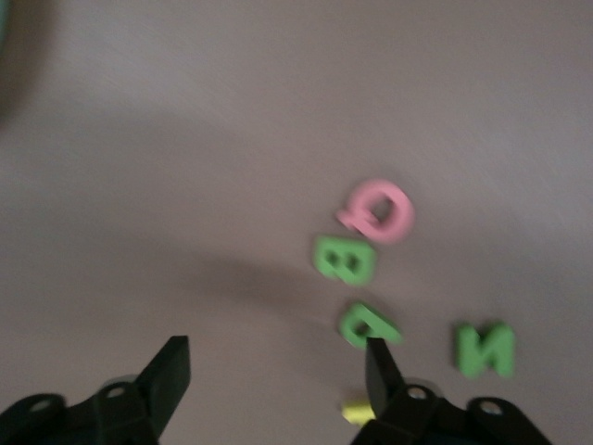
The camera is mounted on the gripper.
How far does point (x=160, y=35) lie from the point of view of this shot? Answer in mm. Answer: It's 196 millimeters away.
Tell me the distance from the camera to point (x=253, y=144). Answer in mm. Answer: It's about 205 millimeters away.
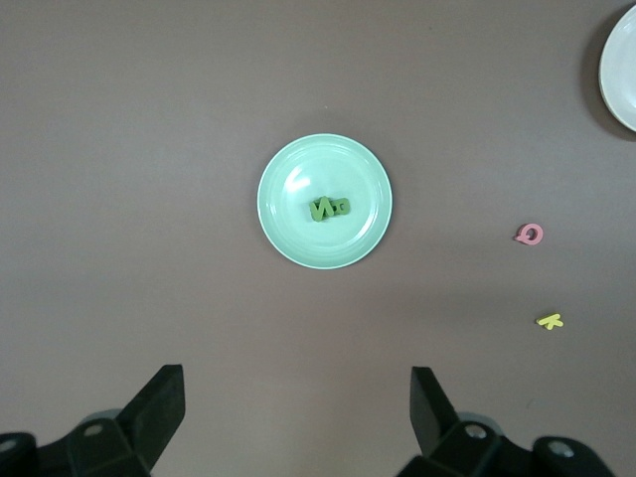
How far does point (x=591, y=420) lie from the point of view of this shot? Answer in mm. Answer: It's 617 millimeters away.
Tell me the distance from the camera to point (x=236, y=277). Answer in mm. Answer: It's about 618 millimeters away.
